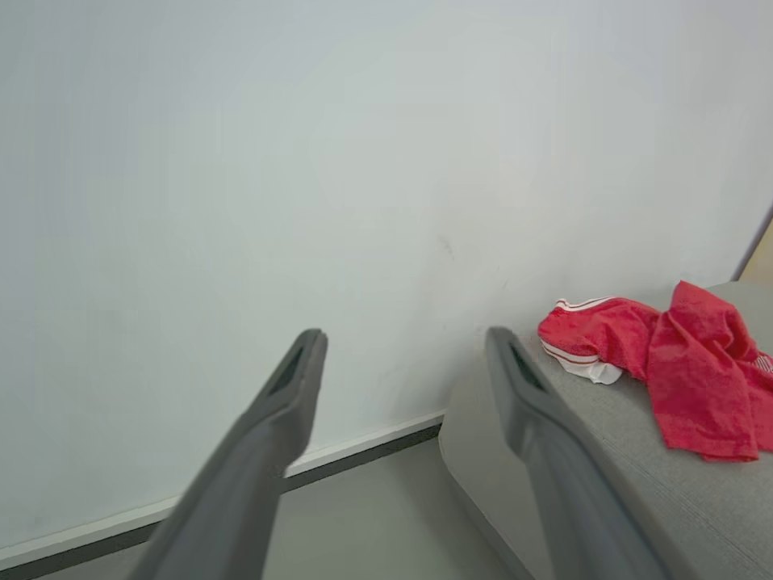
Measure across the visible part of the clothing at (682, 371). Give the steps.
Actual size ≈ 14.6 cm
Edge pixels: (653, 411), (733, 305)
Size in pixels = √((733 − 653)² + (411 − 305)²) = 133 px
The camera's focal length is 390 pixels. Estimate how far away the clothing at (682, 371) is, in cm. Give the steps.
Distance from the camera = focal length × actual size ÷ size in pixels = 390 × 14.6 ÷ 133 = 42.8 cm
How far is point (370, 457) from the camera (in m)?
0.76
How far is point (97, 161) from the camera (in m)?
0.34
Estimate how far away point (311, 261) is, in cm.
49.8
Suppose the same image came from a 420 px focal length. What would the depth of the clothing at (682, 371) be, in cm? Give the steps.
Distance from the camera = focal length × actual size ÷ size in pixels = 420 × 14.6 ÷ 133 = 46.1 cm
